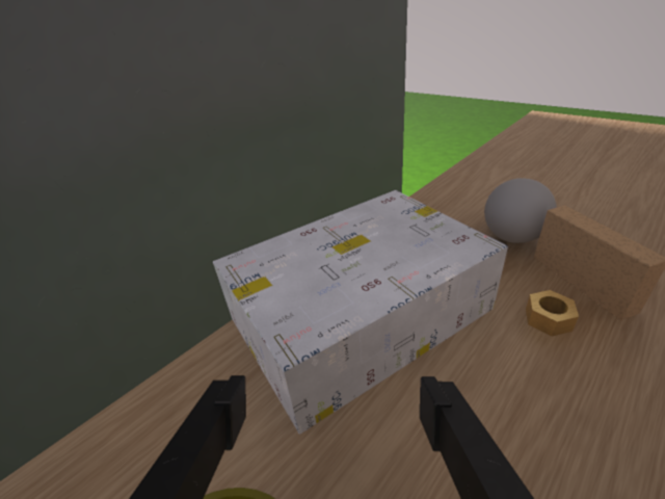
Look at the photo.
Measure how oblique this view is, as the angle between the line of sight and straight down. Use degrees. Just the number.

55

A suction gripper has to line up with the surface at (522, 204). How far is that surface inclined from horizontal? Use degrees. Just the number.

51

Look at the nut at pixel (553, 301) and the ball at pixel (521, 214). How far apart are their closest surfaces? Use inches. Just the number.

2.9

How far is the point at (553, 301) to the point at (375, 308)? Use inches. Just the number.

6.6

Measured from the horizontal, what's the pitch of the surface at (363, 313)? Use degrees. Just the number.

0

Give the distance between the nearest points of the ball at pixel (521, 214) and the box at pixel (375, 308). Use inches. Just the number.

2.9

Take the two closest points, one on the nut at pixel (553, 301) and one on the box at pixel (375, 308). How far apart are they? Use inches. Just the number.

1.0

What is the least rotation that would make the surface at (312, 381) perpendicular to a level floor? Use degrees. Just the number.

0

